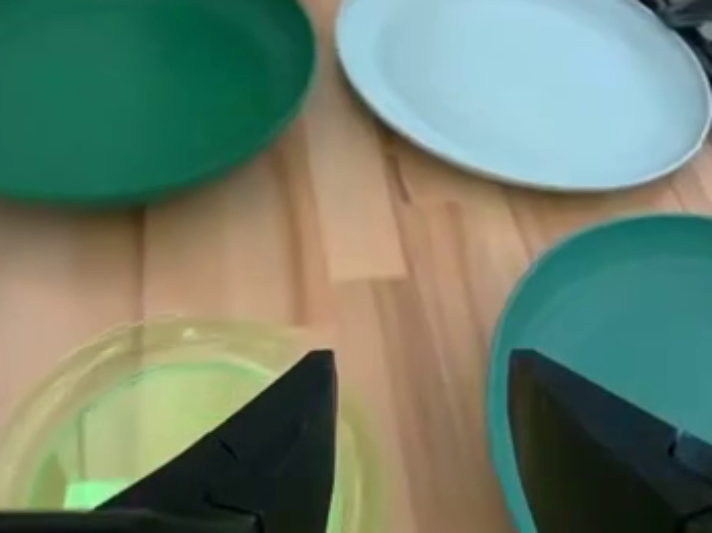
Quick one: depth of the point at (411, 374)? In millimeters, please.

approx. 312 millimeters

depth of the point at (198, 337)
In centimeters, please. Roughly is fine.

approx. 31 centimeters

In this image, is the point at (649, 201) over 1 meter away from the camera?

no

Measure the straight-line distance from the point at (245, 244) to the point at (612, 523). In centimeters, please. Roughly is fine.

approx. 29 centimeters

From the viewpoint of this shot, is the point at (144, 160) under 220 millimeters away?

no

